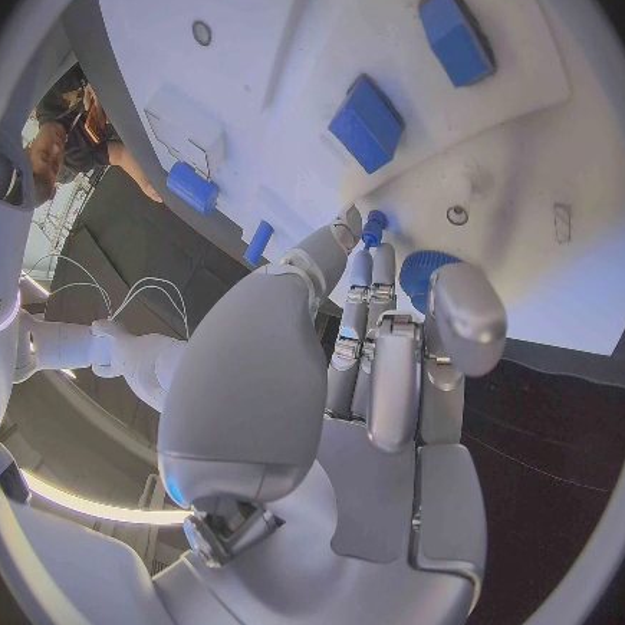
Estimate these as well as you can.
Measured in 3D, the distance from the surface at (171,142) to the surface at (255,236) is 114 millimeters.
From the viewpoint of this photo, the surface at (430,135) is 52 millimeters away.
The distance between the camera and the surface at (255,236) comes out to 193 millimeters.
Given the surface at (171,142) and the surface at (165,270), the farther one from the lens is the surface at (165,270).
